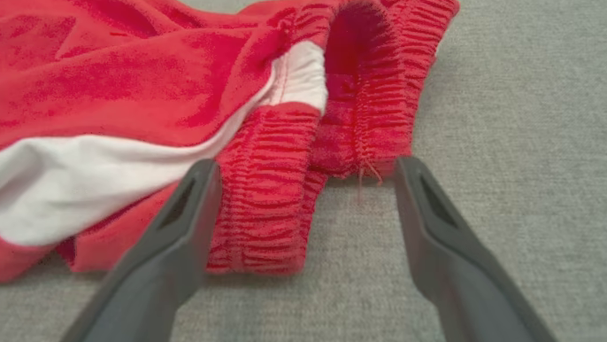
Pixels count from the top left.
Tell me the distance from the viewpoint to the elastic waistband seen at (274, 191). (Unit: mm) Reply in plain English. Close to 106 mm.
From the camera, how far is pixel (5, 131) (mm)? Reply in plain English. Close to 130 mm.
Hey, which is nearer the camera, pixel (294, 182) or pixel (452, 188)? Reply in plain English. Pixel (294, 182), I think.
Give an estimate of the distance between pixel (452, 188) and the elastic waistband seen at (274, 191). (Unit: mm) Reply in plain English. About 67 mm.
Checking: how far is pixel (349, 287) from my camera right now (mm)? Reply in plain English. It's roughly 123 mm from the lens.
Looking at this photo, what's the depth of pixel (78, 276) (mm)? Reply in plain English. I'd estimate 129 mm.
